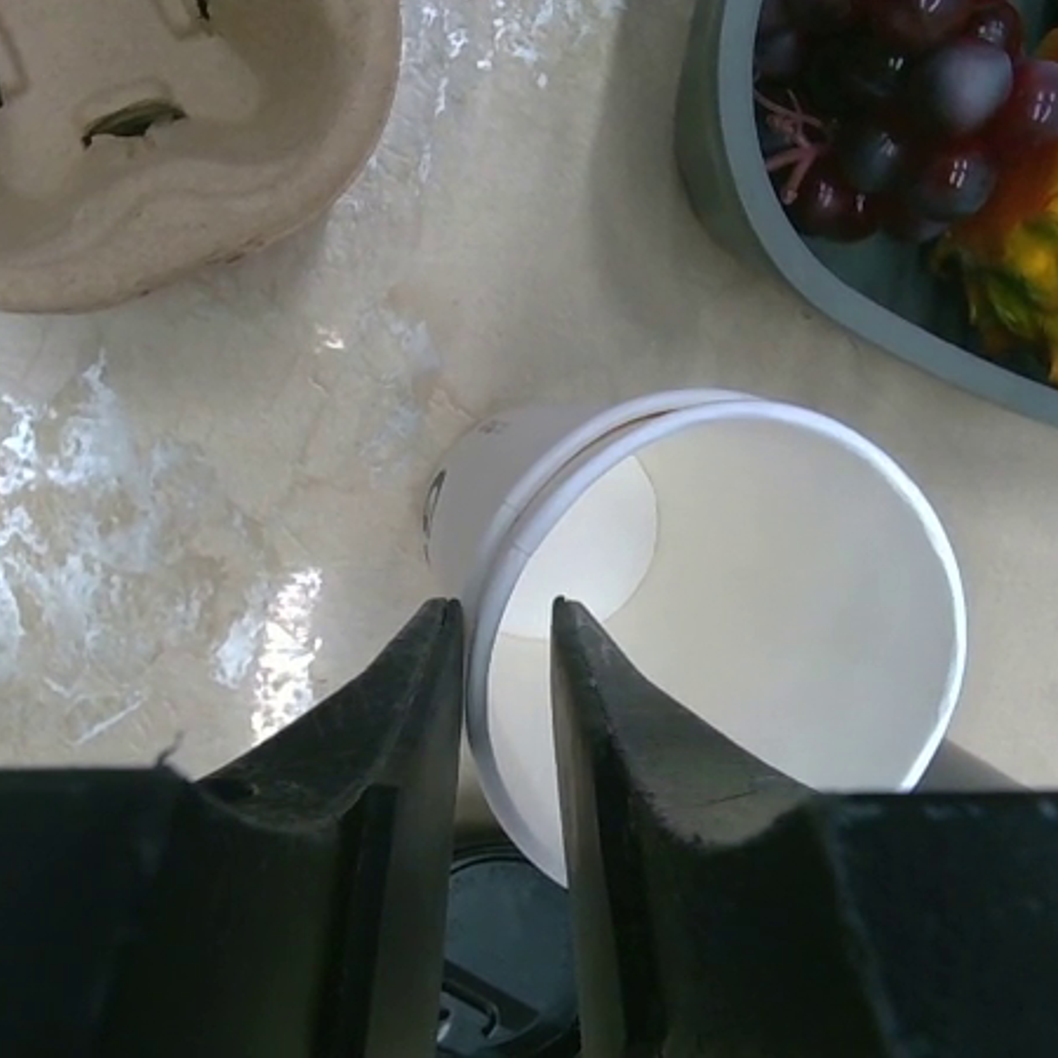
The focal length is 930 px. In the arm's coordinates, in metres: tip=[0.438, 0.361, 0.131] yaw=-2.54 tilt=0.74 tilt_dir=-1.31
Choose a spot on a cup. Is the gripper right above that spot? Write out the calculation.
Cup: pixel (765, 563)
Spot straight below the gripper: (388, 497)
Gap right in the picture ≈ 0.065 m
Gap up in the picture ≈ -0.002 m
Picture right, in the arm's axes = (cos(yaw), sin(yaw)) = (cos(-2.54), sin(-2.54)) = (-0.824, -0.566)
Picture up, in the arm's axes = (-sin(yaw), cos(yaw)) = (0.566, -0.824)
Move = gap right * picture right + gap up * picture up = 0.065 * (-0.824, -0.566) + (-0.002) * (0.566, -0.824) = (-0.055, -0.035) m
Target = tip + move = (0.438, 0.361) + (-0.055, -0.035) = (0.383, 0.326) m
Length of the move = sqrt((-0.055)^2 + (-0.035)^2) = 0.065 m
Lined up (within 0.02 m)? 0.065 >= 0.02, so no
